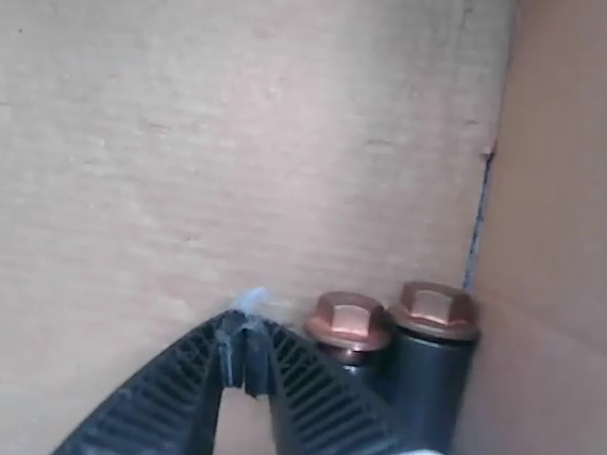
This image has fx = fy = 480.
Who is nearer to the camera, the point at x=359, y=444 or the point at x=372, y=141? The point at x=359, y=444
Work out how far the point at x=344, y=270 is from the camera's viewpoint. Roughly 13.8 centimetres
distance camera the point at x=384, y=169 Roughly 13.6 centimetres
How far does the camera sit from the point at x=36, y=206? Roughly 14.5 centimetres
What distance separates the point at x=16, y=174 from the camera? Roughly 14.6 centimetres
How far into the scene is the point at x=74, y=404, counting from the camera? Roughly 14.5 centimetres
